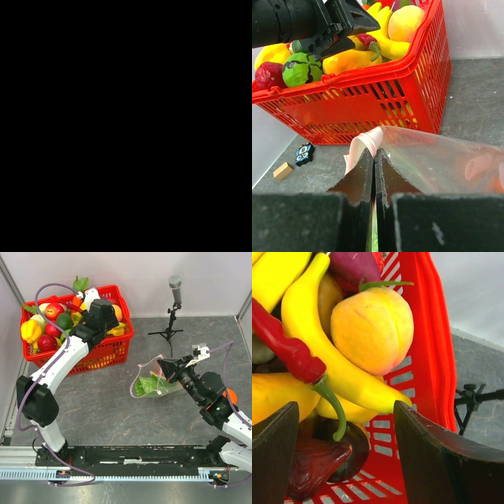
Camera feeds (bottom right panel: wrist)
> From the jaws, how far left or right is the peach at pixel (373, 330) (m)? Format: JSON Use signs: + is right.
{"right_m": 0.023}
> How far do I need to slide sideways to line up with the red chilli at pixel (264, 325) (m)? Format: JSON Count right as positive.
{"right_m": -0.058}
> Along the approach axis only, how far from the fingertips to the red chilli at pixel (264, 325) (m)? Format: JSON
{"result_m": 0.054}
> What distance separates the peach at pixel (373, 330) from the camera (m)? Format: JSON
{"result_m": 0.188}
